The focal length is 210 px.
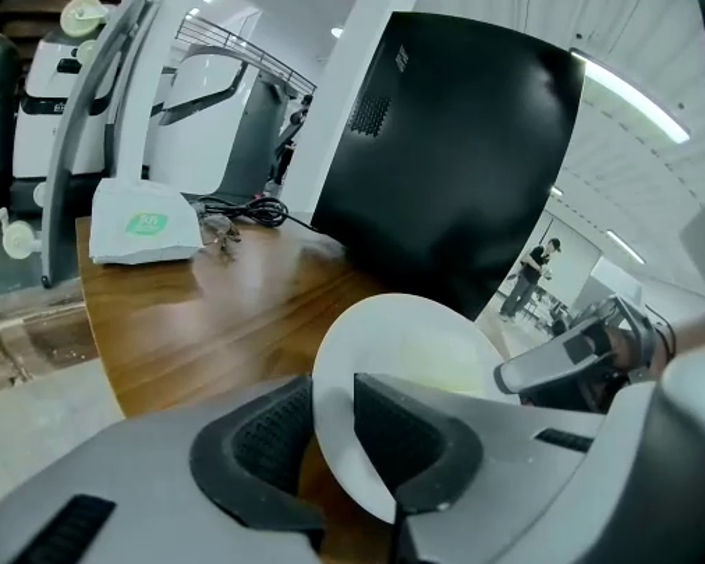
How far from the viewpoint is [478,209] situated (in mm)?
323

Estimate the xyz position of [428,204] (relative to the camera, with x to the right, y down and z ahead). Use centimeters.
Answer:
(13.7, -13.8, 35.5)

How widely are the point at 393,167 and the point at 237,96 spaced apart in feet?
4.041

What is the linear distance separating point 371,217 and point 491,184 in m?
0.223

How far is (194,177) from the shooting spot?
997mm

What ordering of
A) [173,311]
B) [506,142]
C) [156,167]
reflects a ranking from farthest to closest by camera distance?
[156,167] > [506,142] > [173,311]

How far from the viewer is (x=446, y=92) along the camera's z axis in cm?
28.3

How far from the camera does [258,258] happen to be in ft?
1.039

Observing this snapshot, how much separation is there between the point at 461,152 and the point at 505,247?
0.177m

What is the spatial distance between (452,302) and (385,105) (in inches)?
15.75

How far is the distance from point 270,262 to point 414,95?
403 mm

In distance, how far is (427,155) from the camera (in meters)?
0.332

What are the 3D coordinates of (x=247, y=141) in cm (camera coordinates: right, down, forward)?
(-66.2, -90.8, 109.1)

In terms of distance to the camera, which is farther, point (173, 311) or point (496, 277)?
point (496, 277)

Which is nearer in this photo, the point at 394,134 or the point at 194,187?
the point at 394,134

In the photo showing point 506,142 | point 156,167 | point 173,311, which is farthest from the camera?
point 156,167

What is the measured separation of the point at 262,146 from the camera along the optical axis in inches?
47.29

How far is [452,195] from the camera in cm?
33.5

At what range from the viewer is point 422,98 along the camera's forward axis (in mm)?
302

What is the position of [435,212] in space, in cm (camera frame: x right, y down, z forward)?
(14.8, -12.2, 35.3)

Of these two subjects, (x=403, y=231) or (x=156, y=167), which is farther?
(x=156, y=167)

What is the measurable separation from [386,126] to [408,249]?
24.3cm

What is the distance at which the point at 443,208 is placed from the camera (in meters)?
0.346
